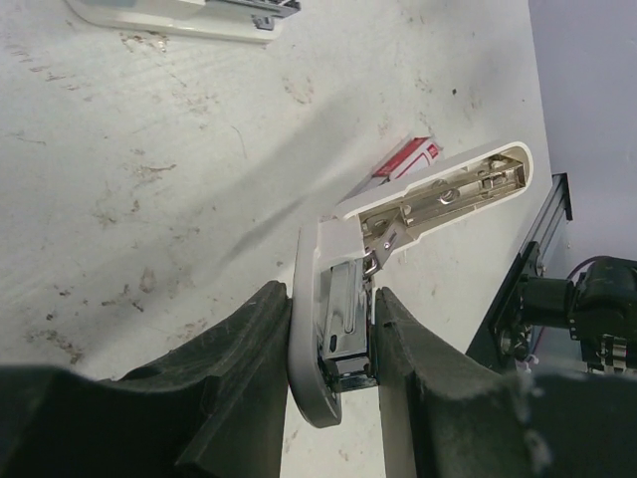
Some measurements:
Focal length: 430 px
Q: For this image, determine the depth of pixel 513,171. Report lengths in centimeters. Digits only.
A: 21.1
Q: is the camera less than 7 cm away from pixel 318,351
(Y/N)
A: N
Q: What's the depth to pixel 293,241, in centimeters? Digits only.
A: 25.4
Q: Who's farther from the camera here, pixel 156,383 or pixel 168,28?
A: pixel 168,28
